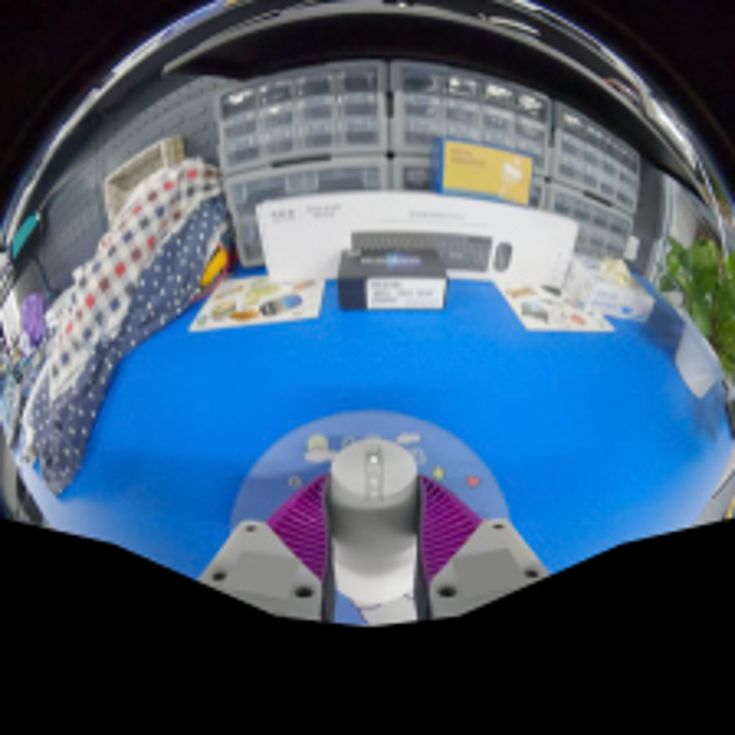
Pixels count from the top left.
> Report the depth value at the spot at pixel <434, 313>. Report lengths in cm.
38 cm
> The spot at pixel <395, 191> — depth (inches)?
16 in
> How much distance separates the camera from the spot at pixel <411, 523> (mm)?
125 mm
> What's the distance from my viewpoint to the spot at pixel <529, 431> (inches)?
9 in
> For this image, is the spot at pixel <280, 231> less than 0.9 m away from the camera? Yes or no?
yes
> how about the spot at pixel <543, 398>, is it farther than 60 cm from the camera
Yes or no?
no
